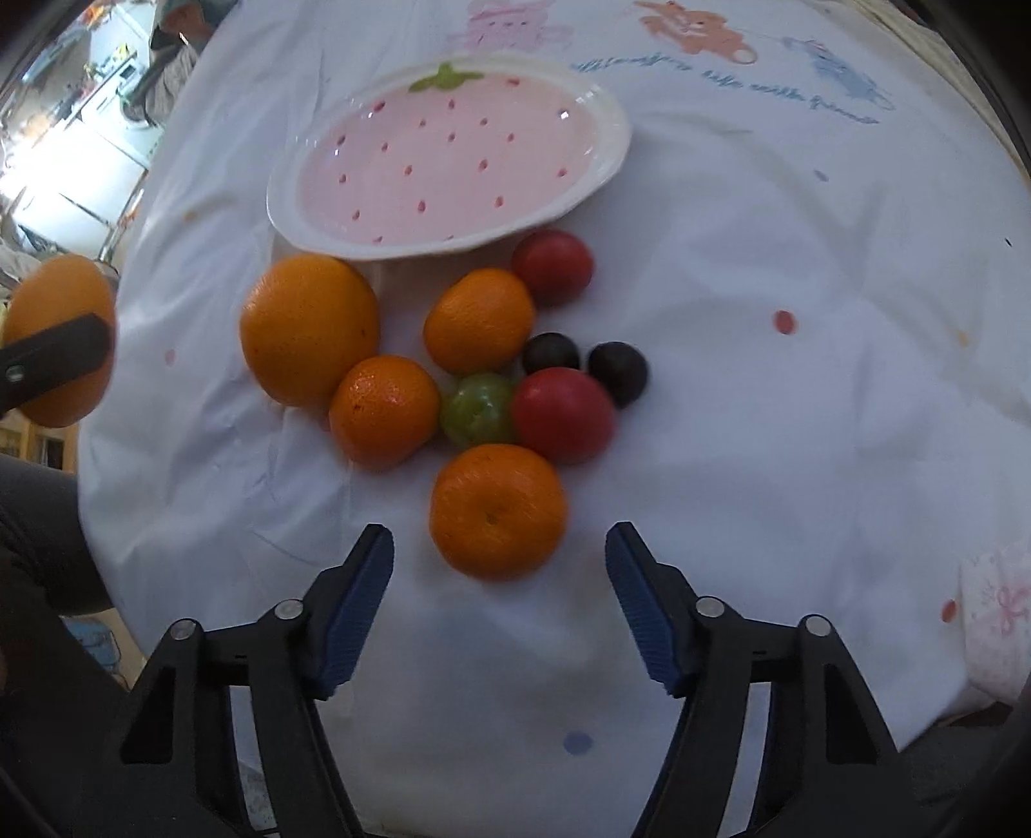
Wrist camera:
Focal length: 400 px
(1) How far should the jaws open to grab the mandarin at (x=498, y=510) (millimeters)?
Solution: That'd be about 41 mm.
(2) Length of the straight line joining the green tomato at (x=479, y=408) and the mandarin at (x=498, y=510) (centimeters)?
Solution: 3.8 cm or so.
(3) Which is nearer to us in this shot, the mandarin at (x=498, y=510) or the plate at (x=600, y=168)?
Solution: The mandarin is closer to the camera.
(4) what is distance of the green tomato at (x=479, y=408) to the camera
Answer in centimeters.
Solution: Maybe 13.2 cm.
